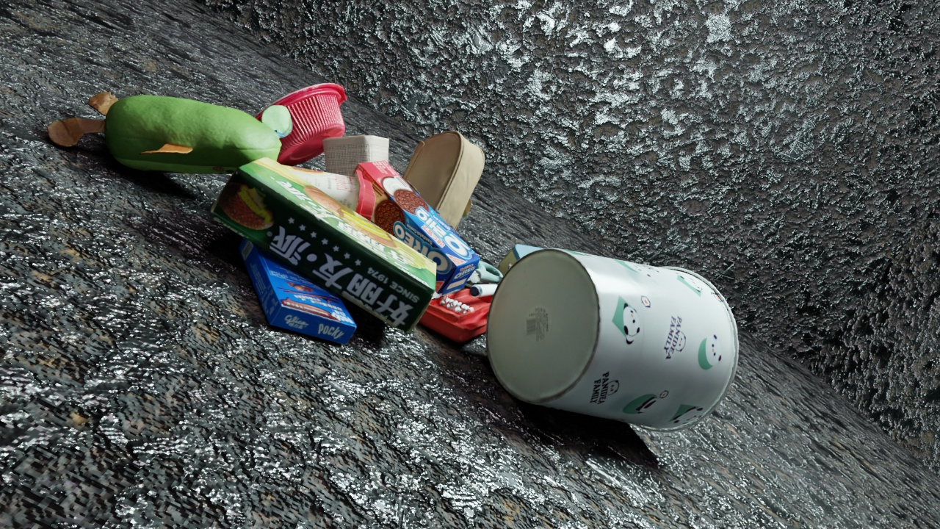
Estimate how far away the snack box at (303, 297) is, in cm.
69.8
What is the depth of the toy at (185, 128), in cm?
78.7
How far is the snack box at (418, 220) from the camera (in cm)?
90.3
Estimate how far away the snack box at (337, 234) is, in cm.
74.1
